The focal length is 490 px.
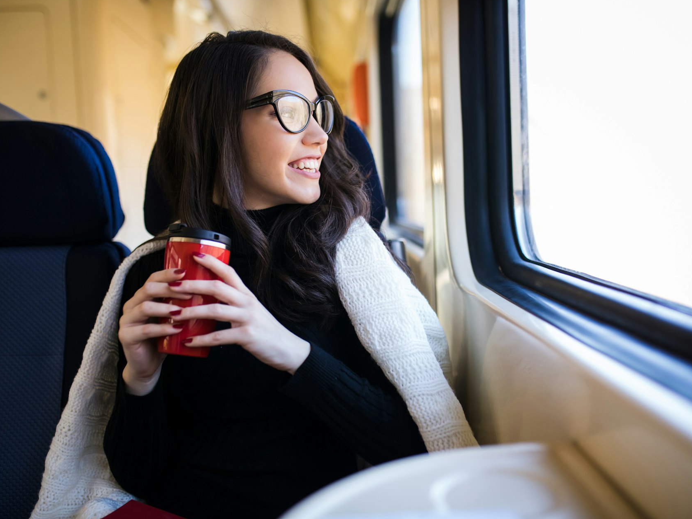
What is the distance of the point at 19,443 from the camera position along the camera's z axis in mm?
1104

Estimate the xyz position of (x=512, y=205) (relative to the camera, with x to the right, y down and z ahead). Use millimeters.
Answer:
(375, -122, 1084)

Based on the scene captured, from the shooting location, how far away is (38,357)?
1.14 meters

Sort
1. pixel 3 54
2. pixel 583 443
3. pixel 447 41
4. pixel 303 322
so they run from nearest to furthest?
pixel 583 443
pixel 303 322
pixel 447 41
pixel 3 54

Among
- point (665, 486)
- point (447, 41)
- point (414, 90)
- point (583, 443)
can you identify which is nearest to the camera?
point (665, 486)

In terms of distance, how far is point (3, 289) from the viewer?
1174 millimetres

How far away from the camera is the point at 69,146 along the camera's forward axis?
1.12 meters

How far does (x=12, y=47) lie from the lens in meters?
3.17

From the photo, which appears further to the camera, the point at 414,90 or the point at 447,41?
the point at 414,90

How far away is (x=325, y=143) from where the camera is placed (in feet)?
3.28

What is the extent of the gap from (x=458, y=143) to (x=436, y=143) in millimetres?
64

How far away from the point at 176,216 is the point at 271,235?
0.77 ft

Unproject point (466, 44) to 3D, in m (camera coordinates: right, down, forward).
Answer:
(0.28, -0.50, 1.11)

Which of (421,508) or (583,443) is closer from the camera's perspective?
(421,508)

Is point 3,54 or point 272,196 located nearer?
point 272,196

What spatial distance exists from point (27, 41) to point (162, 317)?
133 inches

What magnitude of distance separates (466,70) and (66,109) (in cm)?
300

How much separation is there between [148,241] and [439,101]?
2.36 feet

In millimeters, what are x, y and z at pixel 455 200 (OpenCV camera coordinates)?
(261, -140, 1150)

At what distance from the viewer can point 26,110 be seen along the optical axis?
10.6 ft

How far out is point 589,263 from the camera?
0.80m

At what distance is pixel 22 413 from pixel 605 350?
47.0 inches

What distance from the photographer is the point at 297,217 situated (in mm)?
1021
